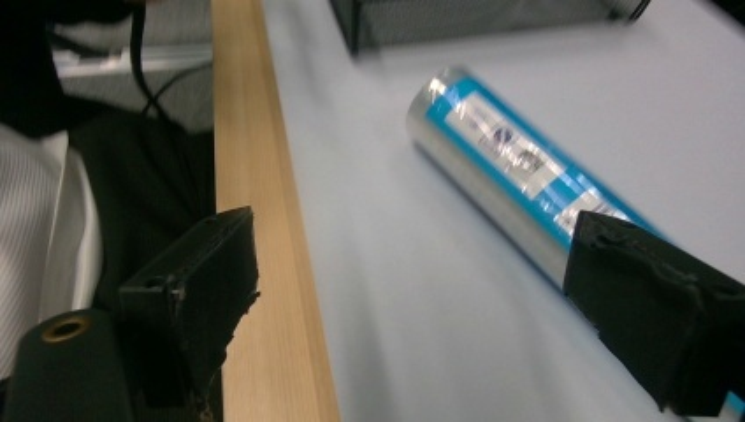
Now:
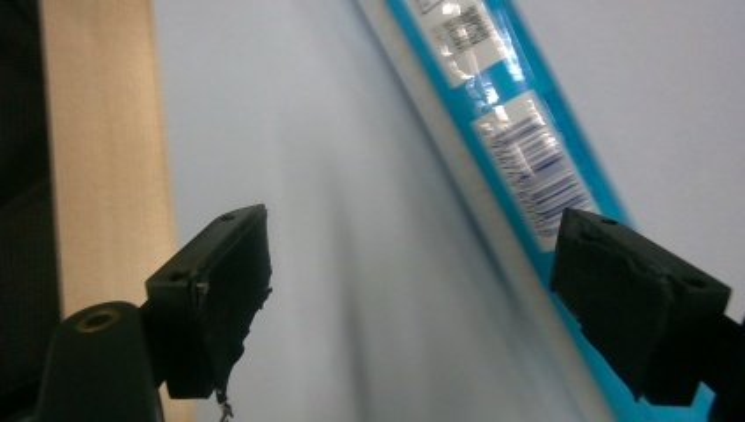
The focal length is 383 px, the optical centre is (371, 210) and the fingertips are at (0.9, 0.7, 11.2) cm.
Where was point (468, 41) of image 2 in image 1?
[532, 168]
